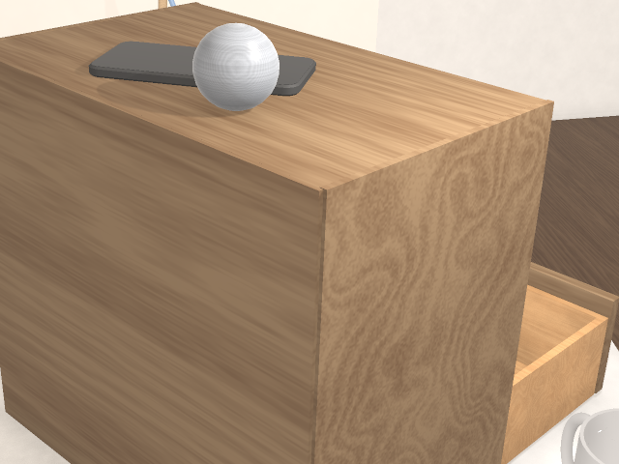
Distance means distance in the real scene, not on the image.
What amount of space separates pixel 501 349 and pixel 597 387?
250 mm

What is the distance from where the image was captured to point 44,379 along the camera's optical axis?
86.3 centimetres

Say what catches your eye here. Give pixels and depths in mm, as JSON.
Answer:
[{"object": "ball", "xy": [235, 67], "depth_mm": 636}]

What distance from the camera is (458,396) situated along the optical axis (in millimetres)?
756

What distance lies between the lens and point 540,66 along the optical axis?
154.54 inches

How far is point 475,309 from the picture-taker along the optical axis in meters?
0.730

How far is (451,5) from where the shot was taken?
3705 millimetres

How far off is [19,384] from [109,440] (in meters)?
0.136

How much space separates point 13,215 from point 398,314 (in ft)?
1.135

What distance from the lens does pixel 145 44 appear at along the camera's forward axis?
0.782 m

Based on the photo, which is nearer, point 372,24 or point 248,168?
point 248,168

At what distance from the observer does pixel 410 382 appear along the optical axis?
27.35 inches

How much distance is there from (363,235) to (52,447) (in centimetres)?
43.7

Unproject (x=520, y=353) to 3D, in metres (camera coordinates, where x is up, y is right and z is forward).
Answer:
(-0.125, 0.217, 1.030)

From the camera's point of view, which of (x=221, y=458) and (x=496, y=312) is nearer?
(x=221, y=458)

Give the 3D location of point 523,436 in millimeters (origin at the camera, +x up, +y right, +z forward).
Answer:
(-183, 191, 897)

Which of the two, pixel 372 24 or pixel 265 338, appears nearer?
pixel 265 338

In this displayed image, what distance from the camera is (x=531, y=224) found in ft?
2.464
